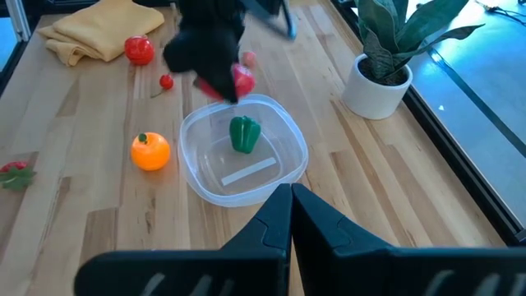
If the camera image were flipped horizontally, on which side of the green pepper @ 245,128 would the orange @ 150,146 appear, right or left? -> right
If this image were rotated 180 degrees, which side of the gripper would the green pepper @ 245,128 be on, right or left? -> right
